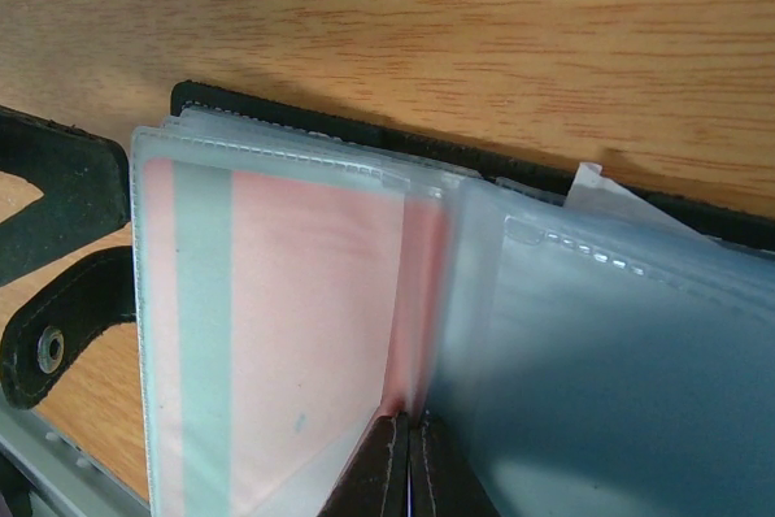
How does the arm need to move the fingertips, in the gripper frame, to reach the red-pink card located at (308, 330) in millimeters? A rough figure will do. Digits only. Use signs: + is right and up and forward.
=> (-18, +22, +5)
